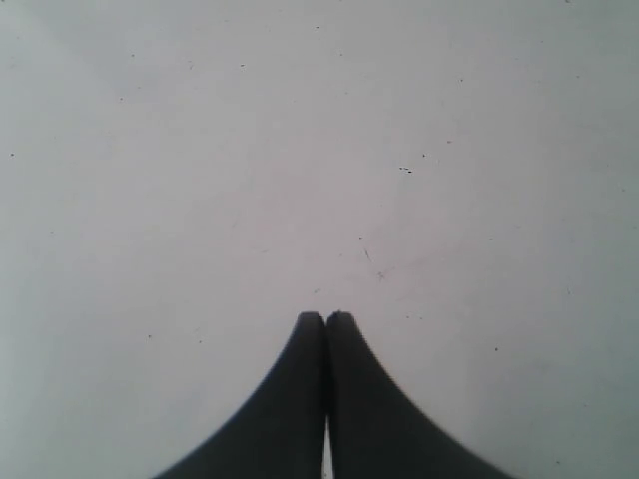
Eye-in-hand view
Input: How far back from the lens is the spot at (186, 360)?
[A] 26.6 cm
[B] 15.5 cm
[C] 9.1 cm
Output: A
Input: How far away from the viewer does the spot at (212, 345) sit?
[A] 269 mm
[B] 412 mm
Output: A
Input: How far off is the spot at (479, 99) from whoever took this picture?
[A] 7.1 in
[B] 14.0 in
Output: B
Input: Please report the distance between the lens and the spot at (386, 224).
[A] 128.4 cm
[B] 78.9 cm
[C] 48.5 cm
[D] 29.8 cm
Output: D
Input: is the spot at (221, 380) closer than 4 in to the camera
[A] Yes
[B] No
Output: B
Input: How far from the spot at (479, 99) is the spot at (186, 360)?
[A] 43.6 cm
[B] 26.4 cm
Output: B
